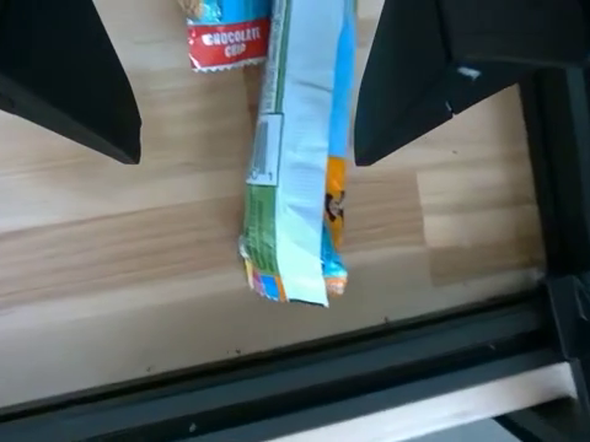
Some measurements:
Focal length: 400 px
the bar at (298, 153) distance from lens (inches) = 4.3
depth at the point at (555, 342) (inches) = 5.3
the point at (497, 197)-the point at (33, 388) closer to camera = point at (33, 388)
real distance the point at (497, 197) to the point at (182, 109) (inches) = 4.7
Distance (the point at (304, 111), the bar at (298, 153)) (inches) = 0.5
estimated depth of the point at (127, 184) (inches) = 5.0
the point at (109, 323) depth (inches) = 5.0
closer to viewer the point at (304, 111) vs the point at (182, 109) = point at (304, 111)
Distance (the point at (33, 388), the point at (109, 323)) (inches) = 1.2
